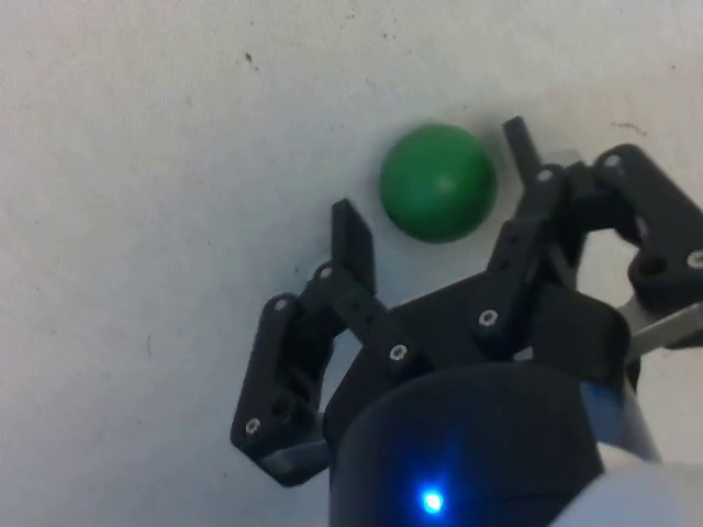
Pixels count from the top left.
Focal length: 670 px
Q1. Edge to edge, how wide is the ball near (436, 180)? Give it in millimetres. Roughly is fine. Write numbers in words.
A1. forty-two millimetres

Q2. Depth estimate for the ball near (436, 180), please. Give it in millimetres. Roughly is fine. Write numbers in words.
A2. two hundred thirty-one millimetres

